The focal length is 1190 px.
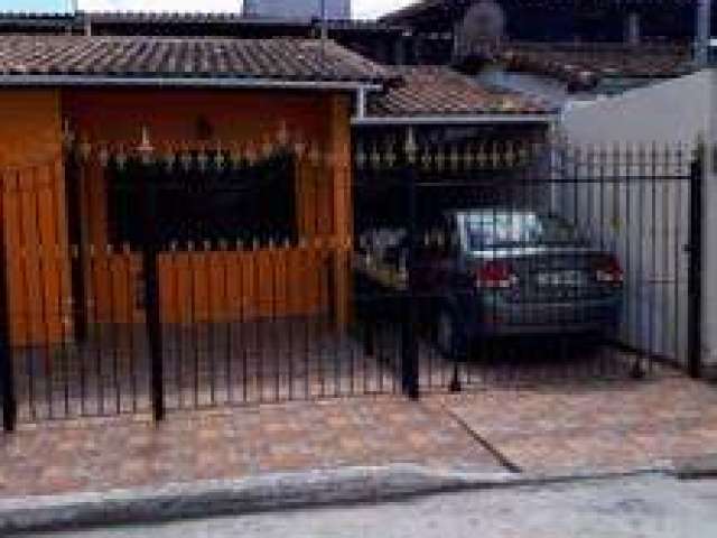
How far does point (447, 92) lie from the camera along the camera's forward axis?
14.9 m

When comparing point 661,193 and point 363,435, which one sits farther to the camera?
point 661,193

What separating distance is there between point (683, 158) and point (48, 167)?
631 cm

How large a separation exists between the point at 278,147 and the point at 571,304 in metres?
4.71

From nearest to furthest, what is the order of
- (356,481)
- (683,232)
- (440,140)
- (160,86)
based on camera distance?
(356,481), (683,232), (160,86), (440,140)

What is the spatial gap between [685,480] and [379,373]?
3.71 meters

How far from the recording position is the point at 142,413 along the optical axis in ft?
29.7

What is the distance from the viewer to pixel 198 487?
7.05 meters

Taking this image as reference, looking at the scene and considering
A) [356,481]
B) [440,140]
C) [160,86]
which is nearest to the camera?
[356,481]

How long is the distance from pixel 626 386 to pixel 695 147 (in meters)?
2.04

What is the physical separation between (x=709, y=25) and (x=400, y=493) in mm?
14371

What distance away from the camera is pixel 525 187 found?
1334 centimetres

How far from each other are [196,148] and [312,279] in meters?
2.04

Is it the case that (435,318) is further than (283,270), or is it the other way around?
(283,270)

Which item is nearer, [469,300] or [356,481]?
[356,481]

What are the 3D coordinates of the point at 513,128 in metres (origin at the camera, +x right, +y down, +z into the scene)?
(1.84, -1.66, 14.09)

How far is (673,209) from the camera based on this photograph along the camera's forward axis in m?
10.3

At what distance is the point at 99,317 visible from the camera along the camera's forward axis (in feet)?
43.8

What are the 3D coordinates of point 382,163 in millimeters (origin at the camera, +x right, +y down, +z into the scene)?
(298, -1311, 14742)

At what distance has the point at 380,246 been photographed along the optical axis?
41.3 ft

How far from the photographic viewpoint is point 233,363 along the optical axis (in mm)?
11141

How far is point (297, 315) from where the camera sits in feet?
45.7

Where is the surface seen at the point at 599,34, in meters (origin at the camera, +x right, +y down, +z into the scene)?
(4.14, -4.02, 20.39)
